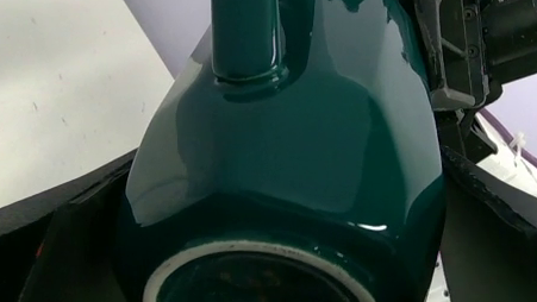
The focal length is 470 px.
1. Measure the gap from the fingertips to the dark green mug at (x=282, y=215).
2.8 inches.
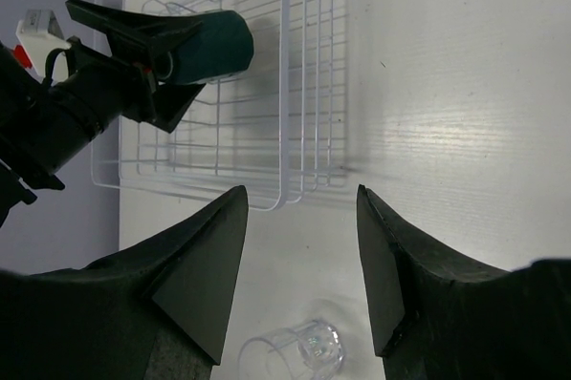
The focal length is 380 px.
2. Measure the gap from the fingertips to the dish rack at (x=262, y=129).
14.4 inches.
